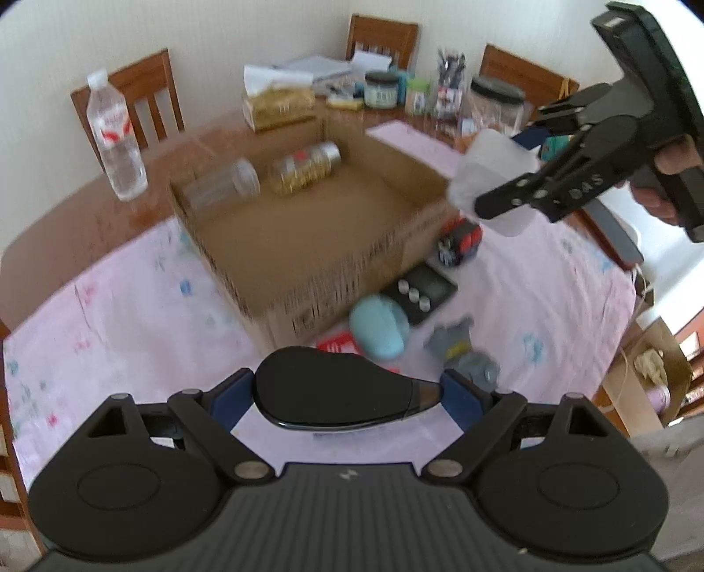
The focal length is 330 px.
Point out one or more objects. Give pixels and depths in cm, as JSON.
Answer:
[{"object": "grey toy", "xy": [467, 357], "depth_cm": 24.2}, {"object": "pill bottle", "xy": [306, 170], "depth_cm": 38.8}, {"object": "counter", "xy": [110, 304], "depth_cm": 30.3}, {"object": "blue case", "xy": [377, 328], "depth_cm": 27.8}, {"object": "wheeled toy", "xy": [460, 240], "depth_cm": 31.1}, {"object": "carton", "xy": [308, 238], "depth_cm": 35.2}]

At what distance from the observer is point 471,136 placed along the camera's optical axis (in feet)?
1.590

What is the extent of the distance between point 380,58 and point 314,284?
1410mm

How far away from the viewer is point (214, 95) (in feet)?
3.580

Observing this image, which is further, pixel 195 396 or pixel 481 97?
pixel 481 97

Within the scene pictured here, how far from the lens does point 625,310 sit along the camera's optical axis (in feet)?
1.041

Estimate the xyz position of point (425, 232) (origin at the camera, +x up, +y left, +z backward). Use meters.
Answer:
(0.061, -0.075, -0.306)

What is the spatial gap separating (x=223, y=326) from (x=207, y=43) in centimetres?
126.0

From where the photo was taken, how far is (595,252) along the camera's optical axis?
37.7 centimetres

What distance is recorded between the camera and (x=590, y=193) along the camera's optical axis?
133 millimetres

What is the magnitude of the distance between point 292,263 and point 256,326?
0.125m

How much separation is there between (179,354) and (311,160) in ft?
0.900

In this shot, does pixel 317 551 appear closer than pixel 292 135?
Yes

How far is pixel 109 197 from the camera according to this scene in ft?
1.433

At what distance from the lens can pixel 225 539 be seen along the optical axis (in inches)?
1.51

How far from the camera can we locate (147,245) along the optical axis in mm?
359

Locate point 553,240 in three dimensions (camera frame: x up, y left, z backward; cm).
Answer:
(7.7, -28.3, -38.5)

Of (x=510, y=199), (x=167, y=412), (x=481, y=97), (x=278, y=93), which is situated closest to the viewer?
(x=167, y=412)
